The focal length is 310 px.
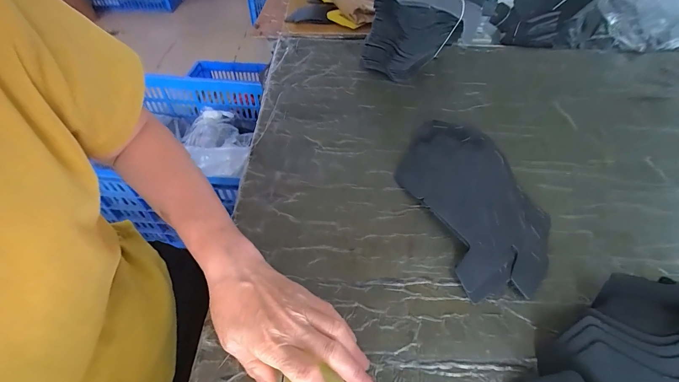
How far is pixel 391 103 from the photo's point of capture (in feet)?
1.70

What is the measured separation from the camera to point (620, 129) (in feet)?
1.73

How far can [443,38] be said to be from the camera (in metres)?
0.57

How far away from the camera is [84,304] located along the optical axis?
231 mm

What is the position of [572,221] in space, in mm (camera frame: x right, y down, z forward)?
(299, 39, 392)

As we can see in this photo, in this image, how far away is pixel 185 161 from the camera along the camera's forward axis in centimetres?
34.3

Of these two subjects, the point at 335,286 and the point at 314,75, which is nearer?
the point at 335,286

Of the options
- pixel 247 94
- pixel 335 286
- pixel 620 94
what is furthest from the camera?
pixel 247 94

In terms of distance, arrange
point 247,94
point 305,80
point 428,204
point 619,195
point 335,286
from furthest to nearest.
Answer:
1. point 247,94
2. point 305,80
3. point 619,195
4. point 428,204
5. point 335,286

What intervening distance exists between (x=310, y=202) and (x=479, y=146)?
244mm

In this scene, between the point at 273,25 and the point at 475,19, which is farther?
the point at 273,25

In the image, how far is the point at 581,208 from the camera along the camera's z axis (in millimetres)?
404

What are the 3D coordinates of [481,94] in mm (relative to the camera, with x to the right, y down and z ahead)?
(255, -173, 548)

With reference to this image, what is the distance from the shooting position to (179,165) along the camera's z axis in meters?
0.34

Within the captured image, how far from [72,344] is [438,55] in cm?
68.0

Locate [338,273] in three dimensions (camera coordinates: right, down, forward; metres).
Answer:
(-0.001, 0.089, 0.330)

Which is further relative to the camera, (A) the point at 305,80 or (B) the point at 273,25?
(B) the point at 273,25

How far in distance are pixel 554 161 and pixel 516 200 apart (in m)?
0.12

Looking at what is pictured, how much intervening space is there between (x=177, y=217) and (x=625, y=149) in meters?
0.65

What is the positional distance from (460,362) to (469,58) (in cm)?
60.4

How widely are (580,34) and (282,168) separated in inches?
30.12

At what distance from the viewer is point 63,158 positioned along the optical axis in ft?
0.70

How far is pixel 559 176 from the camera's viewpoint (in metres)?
0.44
